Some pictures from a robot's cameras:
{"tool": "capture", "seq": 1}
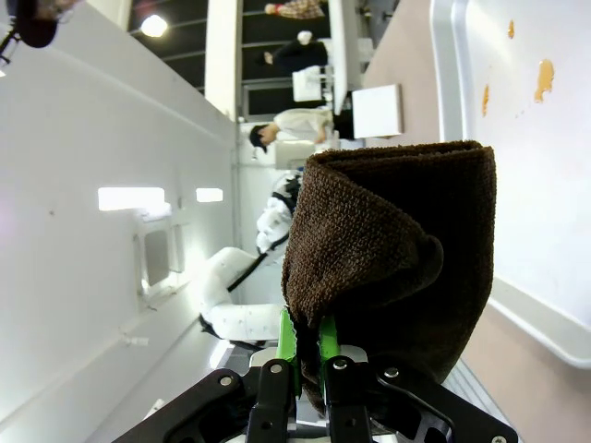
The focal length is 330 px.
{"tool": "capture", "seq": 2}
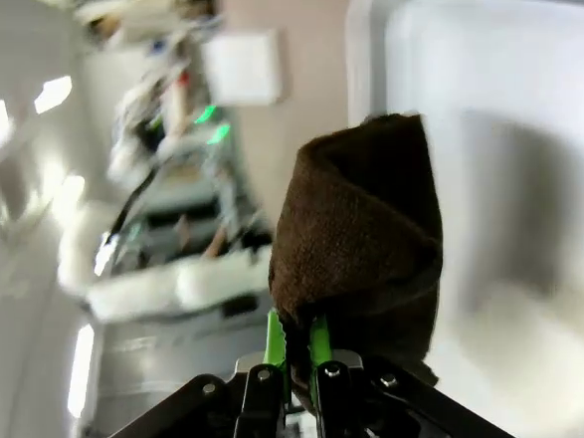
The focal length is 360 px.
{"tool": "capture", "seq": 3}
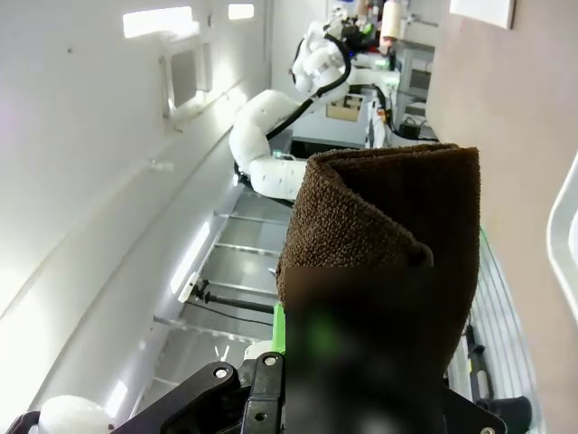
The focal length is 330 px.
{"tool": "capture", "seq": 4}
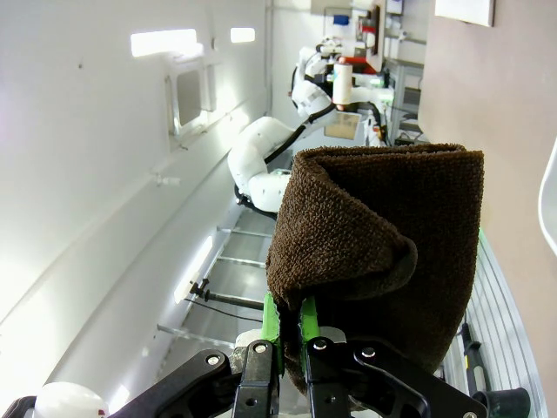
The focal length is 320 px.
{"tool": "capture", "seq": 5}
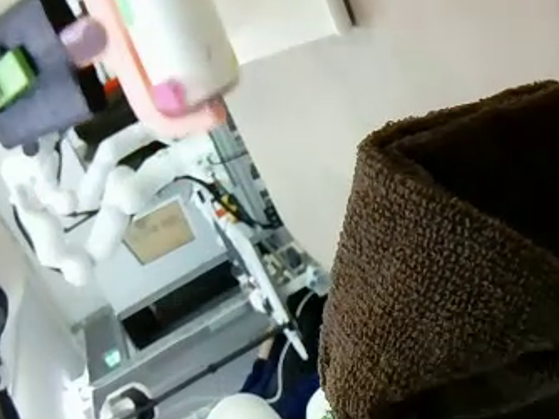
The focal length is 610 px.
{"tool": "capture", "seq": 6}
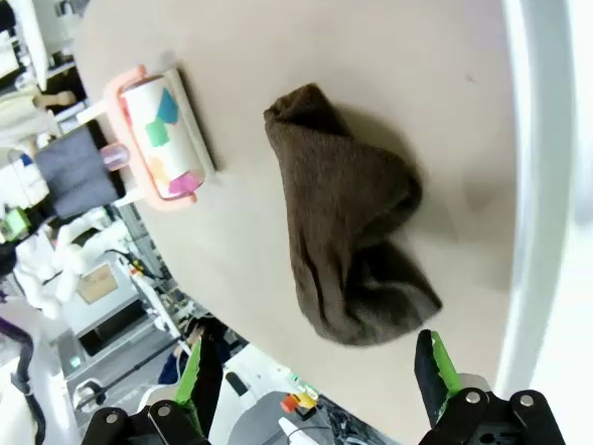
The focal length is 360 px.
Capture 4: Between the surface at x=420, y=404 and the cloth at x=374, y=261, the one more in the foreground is the surface at x=420, y=404.
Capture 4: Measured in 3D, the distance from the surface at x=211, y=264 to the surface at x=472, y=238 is 4.00 m.
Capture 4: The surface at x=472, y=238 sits 0.11 m from the camera.
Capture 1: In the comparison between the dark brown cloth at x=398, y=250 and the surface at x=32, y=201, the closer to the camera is the dark brown cloth at x=398, y=250.
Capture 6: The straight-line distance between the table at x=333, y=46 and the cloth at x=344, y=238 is 0.10 m.
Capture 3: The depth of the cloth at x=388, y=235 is 0.11 m.
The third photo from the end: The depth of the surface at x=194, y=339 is 3.19 m.
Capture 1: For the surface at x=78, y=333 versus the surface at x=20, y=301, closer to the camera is the surface at x=20, y=301.
